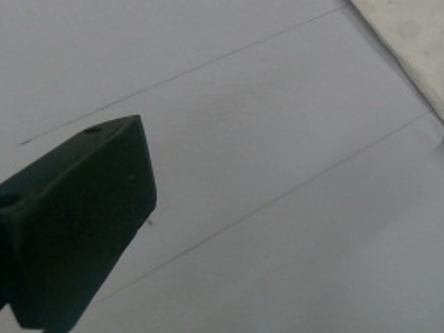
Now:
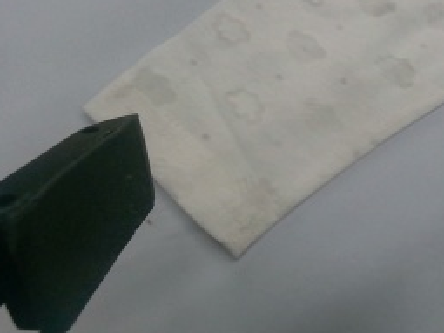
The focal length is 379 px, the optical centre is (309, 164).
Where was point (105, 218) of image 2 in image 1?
on the gripper
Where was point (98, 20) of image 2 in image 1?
out of view
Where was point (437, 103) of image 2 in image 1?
out of view
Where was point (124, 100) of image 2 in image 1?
out of view
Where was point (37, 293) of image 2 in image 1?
on the gripper
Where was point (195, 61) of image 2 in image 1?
out of view
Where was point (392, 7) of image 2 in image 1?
out of view
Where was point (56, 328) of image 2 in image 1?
on the gripper
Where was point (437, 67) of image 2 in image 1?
out of view
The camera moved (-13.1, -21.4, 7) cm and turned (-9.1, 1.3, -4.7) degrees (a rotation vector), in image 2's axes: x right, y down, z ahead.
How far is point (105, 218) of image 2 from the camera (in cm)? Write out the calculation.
In image 1: it moves with the camera, so can't triangulate
Depth ≈ 7.2 cm
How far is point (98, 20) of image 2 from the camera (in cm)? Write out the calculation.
In image 1: out of view, so can't triangulate
Depth ≈ 16.6 cm
